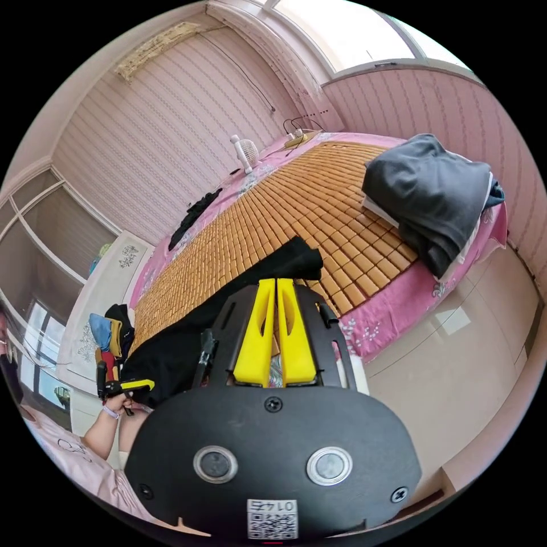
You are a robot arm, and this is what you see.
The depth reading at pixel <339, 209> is 41.6 centimeters.
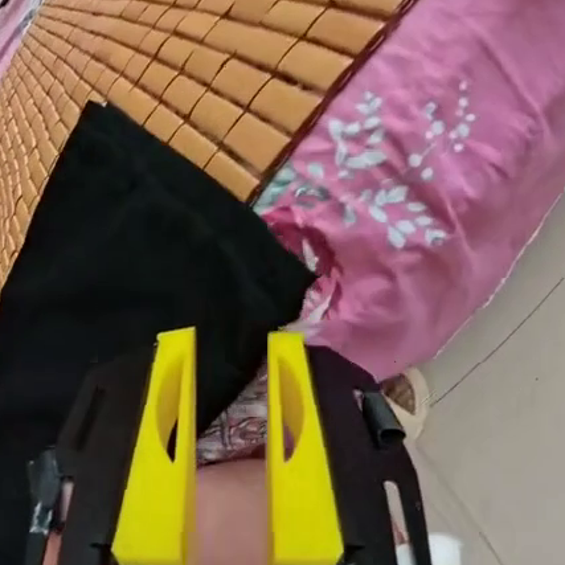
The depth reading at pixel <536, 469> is 58.6 centimeters.
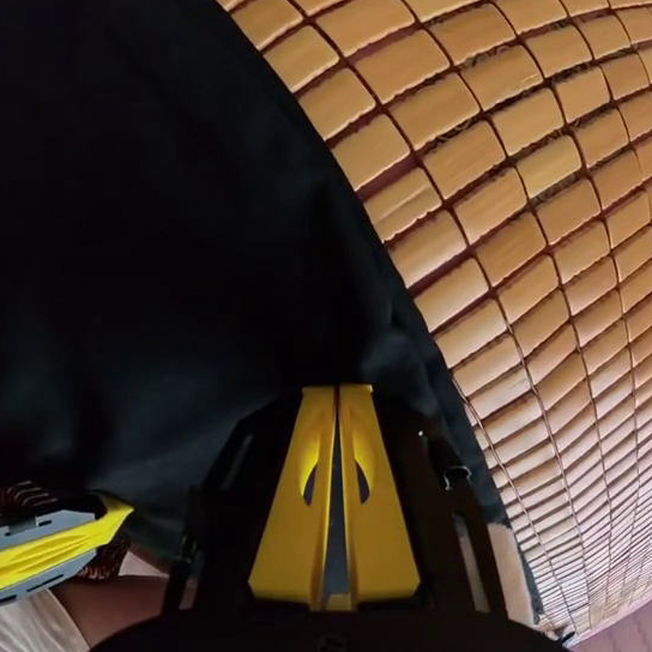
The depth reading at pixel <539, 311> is 19.3 centimeters.
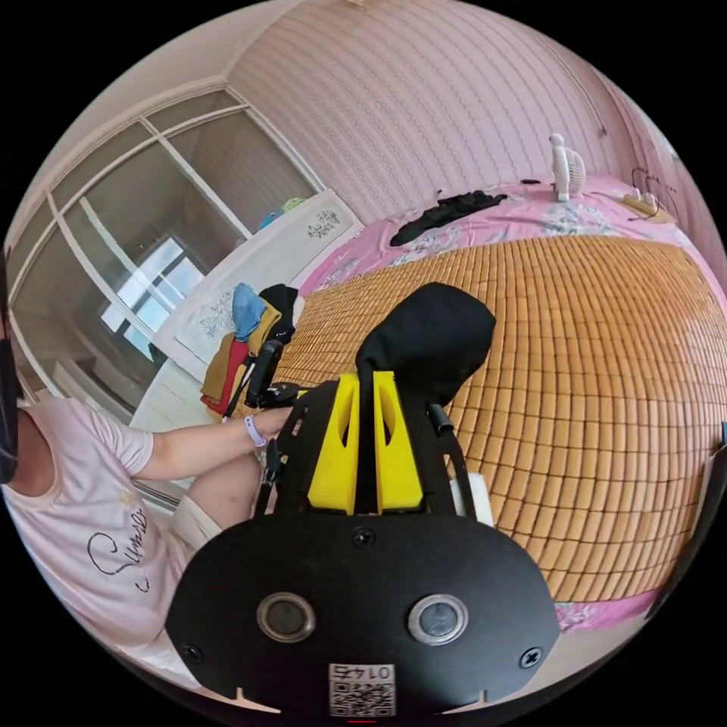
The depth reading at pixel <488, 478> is 26.1 centimeters.
